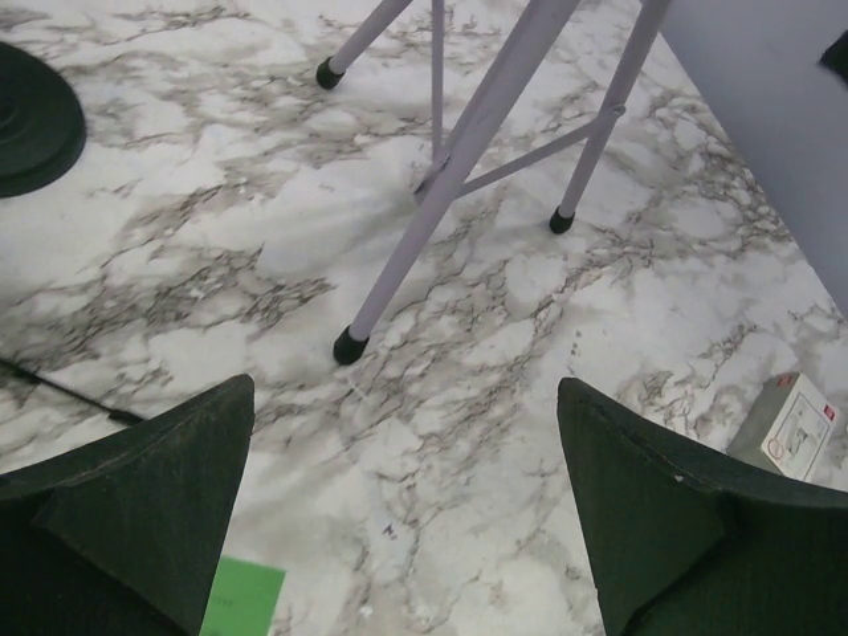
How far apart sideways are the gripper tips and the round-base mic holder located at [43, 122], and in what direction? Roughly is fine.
It comes to 9 inches to the left.
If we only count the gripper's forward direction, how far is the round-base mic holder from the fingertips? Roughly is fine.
Roughly 9 inches ahead of the tips.
